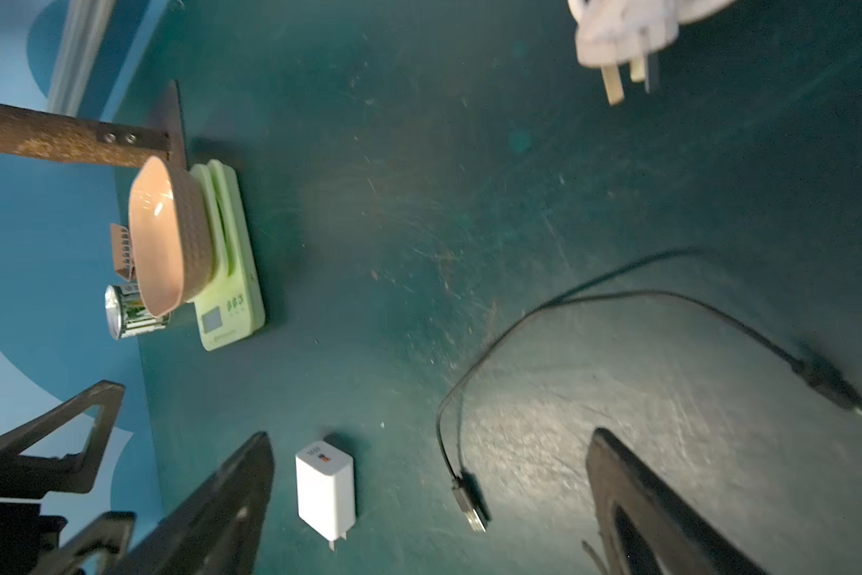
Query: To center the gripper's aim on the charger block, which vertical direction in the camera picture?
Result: Down.
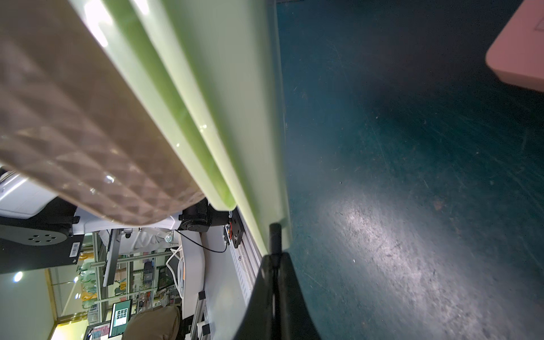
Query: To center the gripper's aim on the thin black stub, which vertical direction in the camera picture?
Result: Up.
